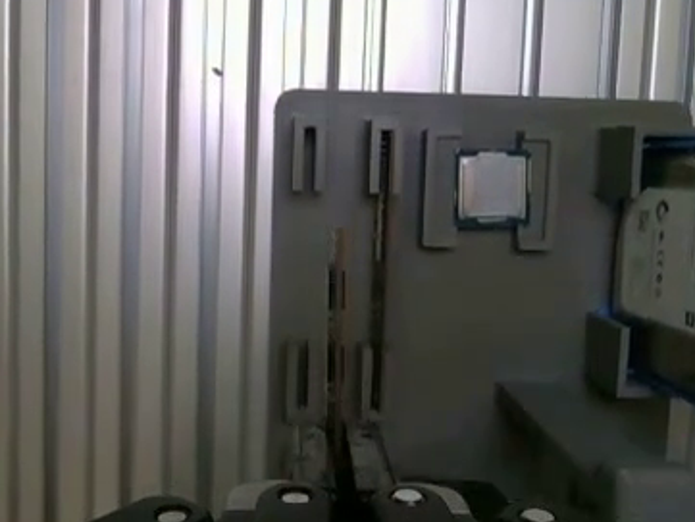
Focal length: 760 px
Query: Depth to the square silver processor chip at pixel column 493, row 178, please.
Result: The camera is 0.361 m from the square silver processor chip at pixel column 493, row 178.
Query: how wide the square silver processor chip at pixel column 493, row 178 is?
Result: Something like 0.034 m.
